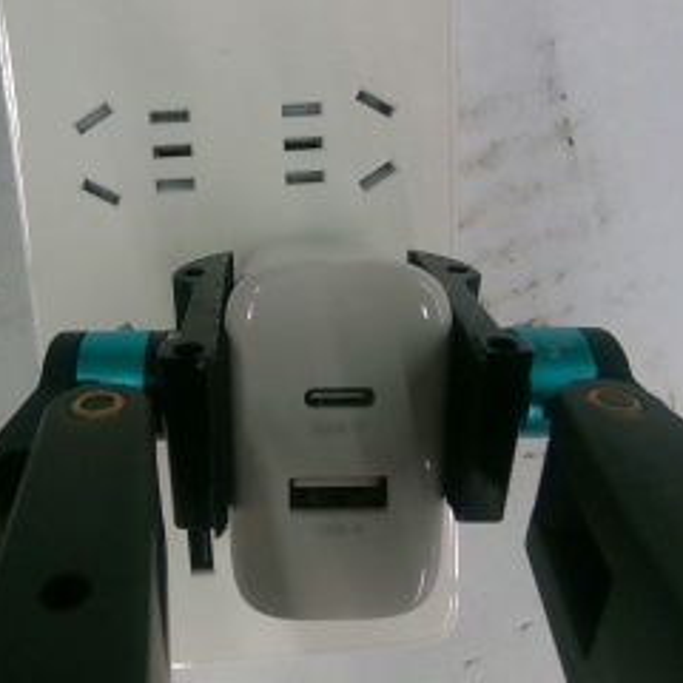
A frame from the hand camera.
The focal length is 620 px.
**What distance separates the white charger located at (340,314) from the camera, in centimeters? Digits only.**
9.0

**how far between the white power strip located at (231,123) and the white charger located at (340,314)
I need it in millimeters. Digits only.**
49

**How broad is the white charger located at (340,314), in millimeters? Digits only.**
32

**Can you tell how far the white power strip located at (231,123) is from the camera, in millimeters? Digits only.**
117

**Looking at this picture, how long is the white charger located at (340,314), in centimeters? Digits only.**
6.0

